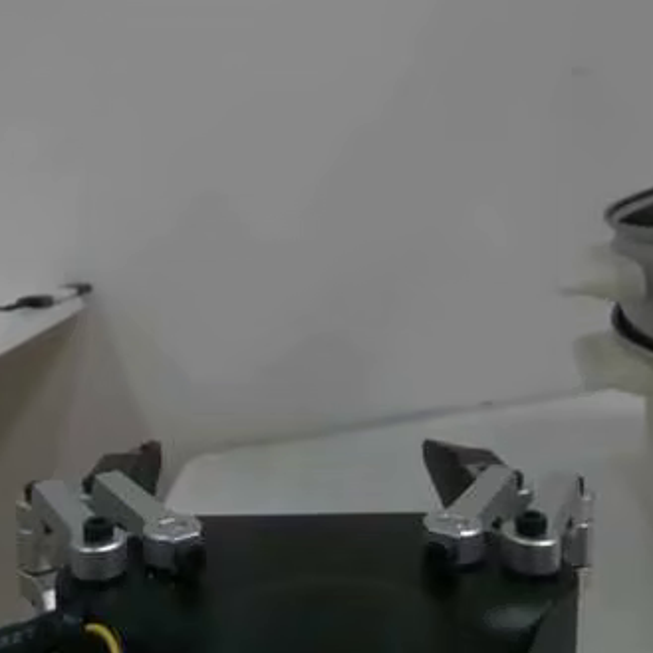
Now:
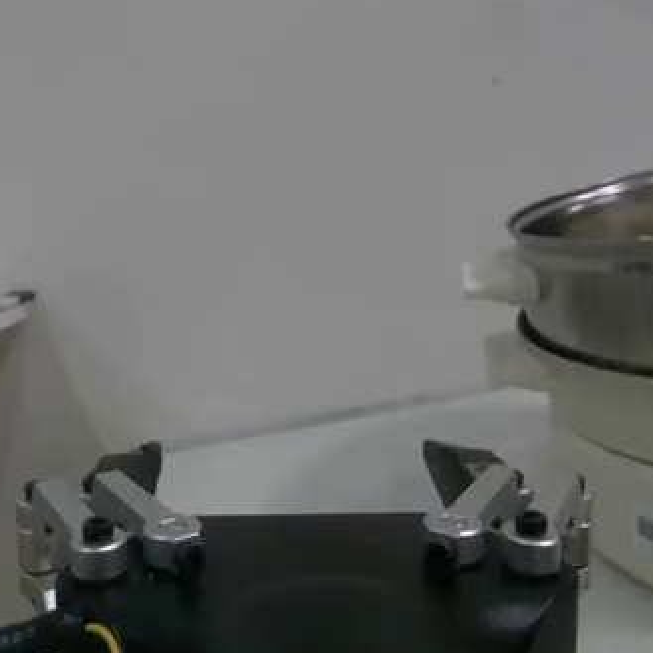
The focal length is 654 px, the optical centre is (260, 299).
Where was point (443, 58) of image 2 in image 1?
[522, 45]
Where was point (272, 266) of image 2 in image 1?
[336, 262]
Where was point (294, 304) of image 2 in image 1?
[357, 301]
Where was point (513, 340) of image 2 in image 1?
[610, 340]
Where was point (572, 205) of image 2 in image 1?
out of view
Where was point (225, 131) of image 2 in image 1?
[290, 122]
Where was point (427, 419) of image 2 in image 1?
[497, 424]
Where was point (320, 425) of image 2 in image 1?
[382, 427]
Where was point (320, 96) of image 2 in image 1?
[390, 85]
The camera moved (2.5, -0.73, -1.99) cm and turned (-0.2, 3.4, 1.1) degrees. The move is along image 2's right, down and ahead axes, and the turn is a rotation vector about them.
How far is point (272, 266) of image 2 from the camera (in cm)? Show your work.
In image 1: (336, 262)
Lens distortion: small
Without the rotation = (336, 262) rotated by (0.2, -3.4, -1.1) degrees = (296, 259)
Parallax in x = 296 − 272 = 24 px
Pixels from centre = 296 − 260 = 36 px
Depth = (focal length × move right − pixels from centre × move ahead) / parallax = (654 × 2.5 − 36 × (-1.99)) / 24 = (1635 − (-71.64)) / 24 = 1706.64 / 24 = 71.1 cm
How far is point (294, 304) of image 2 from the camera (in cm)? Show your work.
In image 1: (357, 301)
Lens distortion: small
Without the rotation = (357, 301) rotated by (0.2, -3.4, -1.1) degrees = (318, 297)
Parallax in x = 318 − 294 = 24 px
Pixels from centre = 318 − 260 = 58 px
Depth = (focal length × move right − pixels from centre × move ahead) / parallax = (654 × 2.5 − 58 × (-1.99)) / 24 = (1635 − (-115.42)) / 24 = 1750.42 / 24 = 72.9 cm
